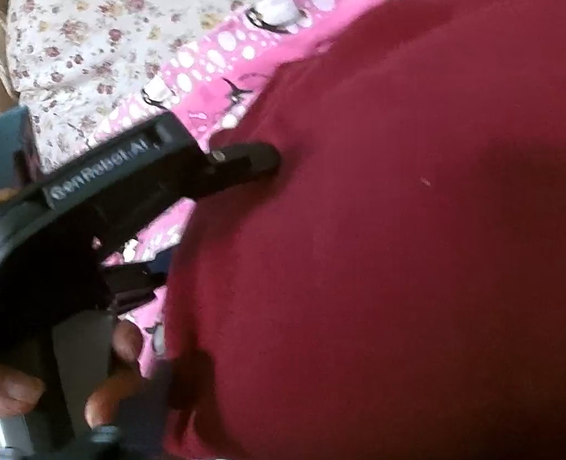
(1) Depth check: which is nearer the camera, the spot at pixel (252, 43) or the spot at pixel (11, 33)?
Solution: the spot at pixel (252, 43)
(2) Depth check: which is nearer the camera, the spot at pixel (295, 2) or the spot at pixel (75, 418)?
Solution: the spot at pixel (75, 418)
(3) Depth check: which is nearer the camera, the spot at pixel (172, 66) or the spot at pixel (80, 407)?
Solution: the spot at pixel (80, 407)
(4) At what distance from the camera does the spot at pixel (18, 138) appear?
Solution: 4.4 inches
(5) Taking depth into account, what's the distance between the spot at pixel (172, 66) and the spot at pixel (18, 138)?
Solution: 10.8 inches
